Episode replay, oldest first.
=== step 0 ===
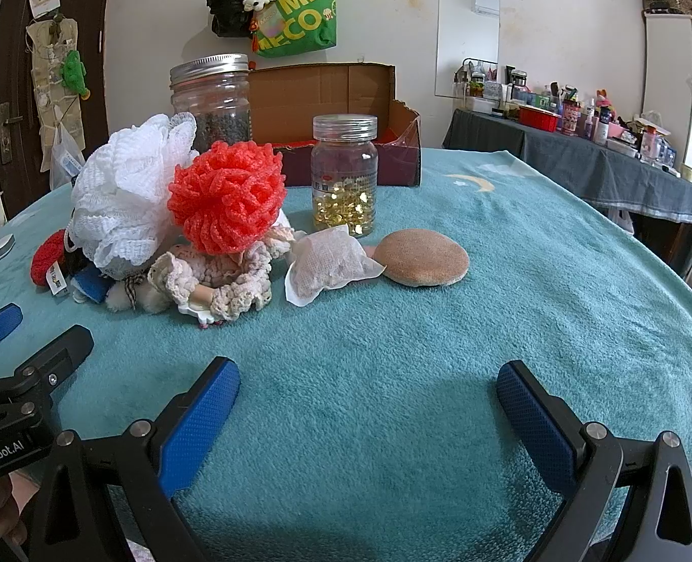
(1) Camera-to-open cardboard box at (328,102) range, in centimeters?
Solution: 47
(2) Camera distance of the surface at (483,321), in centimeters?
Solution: 13
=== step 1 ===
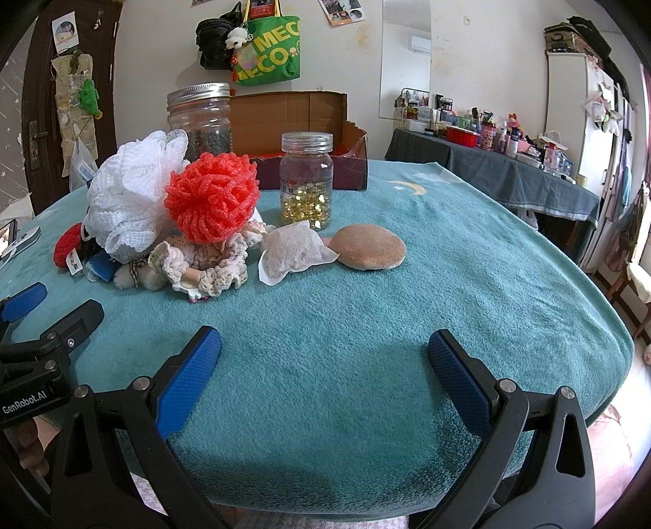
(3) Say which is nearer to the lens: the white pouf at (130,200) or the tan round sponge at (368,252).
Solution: white pouf
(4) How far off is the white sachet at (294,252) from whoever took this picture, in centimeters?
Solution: 15
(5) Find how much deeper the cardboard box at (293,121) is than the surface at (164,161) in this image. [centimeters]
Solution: 36
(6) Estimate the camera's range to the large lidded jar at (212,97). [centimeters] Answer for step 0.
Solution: 16
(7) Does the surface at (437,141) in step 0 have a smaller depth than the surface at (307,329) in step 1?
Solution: no
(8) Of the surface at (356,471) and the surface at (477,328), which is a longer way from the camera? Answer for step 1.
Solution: surface at (477,328)
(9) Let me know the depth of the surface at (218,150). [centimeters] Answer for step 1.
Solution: 18
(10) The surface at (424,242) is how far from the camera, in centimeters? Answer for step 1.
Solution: 19
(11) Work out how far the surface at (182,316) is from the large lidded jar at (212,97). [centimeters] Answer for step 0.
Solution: 13
